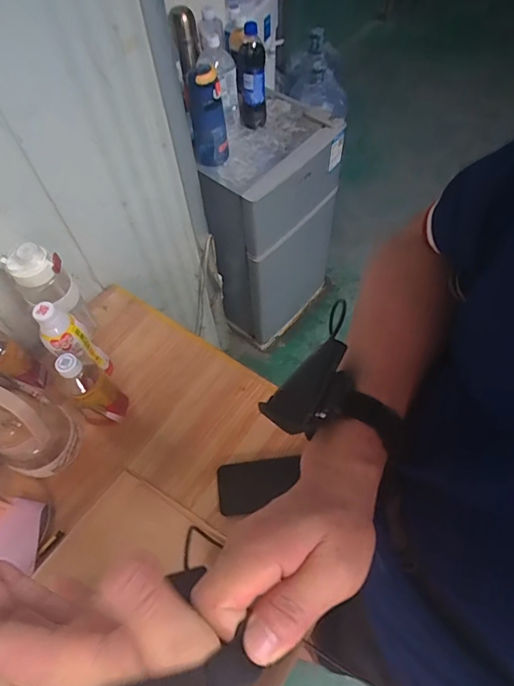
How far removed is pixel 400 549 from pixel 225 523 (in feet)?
1.21

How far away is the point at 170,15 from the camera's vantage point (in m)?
0.98

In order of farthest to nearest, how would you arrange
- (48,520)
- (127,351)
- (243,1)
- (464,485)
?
(243,1) > (127,351) > (48,520) > (464,485)

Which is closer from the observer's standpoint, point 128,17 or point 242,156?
point 128,17

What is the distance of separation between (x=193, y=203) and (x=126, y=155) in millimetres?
262

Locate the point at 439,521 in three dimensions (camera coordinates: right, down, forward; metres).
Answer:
(0.126, 0.123, 0.301)

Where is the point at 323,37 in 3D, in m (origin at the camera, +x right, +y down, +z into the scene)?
(0.281, -1.295, 1.845)

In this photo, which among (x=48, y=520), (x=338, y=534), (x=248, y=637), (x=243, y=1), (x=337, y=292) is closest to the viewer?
(x=248, y=637)

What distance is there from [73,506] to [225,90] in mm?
969

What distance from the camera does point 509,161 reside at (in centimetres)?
32.1

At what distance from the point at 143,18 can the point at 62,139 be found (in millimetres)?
214

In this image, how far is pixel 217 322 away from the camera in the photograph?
1384mm

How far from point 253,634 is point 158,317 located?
69.9 centimetres

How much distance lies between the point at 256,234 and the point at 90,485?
0.71 metres

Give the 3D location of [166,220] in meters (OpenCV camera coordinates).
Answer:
(-0.194, -0.264, 0.935)

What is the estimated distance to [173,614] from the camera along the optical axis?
0.21 metres

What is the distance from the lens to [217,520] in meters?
0.66

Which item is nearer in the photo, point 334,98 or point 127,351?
point 127,351

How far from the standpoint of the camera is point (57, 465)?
686 millimetres

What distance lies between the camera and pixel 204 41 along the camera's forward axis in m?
1.00

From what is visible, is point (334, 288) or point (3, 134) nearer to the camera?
point (3, 134)

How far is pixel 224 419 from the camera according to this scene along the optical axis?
751 mm

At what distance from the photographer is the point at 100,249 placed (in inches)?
32.74
